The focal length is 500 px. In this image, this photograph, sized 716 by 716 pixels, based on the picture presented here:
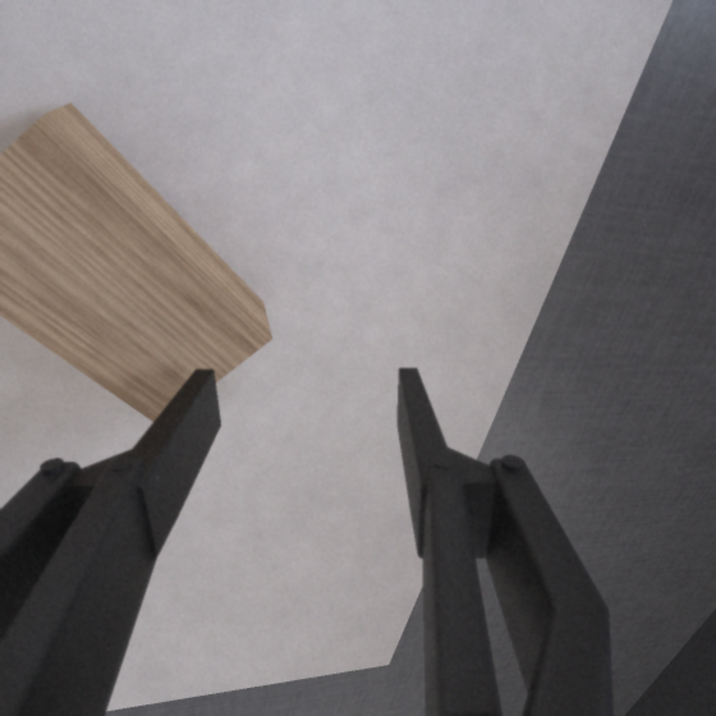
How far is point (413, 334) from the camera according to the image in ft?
0.724

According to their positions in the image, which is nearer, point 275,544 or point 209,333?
point 209,333

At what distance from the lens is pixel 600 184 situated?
0.678ft

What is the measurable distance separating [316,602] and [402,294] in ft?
0.684

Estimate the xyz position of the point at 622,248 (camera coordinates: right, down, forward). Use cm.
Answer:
(12.1, -5.0, 22.7)

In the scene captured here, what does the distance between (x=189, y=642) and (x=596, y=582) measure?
304mm

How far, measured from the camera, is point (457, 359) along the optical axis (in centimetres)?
23.5

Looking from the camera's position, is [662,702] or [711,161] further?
[662,702]

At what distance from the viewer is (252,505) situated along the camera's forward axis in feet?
0.819

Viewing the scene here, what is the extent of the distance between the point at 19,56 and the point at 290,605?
11.45 inches

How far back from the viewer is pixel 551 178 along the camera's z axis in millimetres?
199

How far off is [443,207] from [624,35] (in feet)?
0.281

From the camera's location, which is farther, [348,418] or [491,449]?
[491,449]

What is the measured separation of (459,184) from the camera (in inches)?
7.48

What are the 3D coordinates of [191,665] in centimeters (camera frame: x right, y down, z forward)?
(-10.3, 19.1, 30.7)

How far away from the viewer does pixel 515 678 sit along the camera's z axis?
44.7 centimetres

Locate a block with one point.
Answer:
(114,269)

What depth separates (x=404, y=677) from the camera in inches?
15.35
